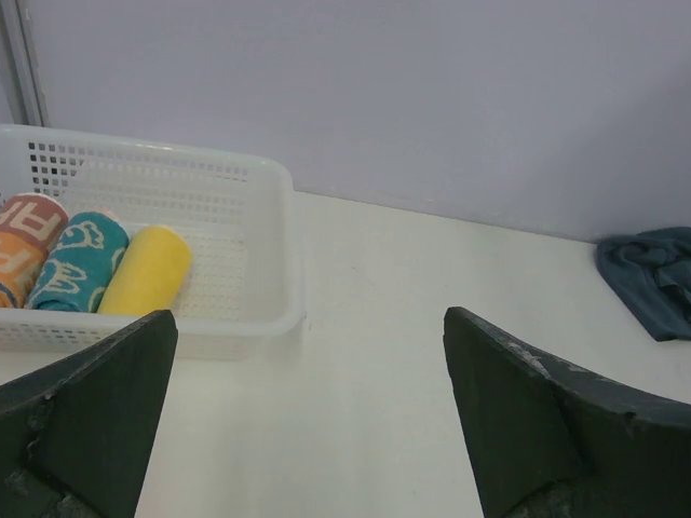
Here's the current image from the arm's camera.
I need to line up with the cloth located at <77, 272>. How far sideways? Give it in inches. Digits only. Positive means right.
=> -8.7
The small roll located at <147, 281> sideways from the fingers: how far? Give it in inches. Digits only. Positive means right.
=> -6.3
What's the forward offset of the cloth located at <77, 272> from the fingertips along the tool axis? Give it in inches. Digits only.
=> 7.5
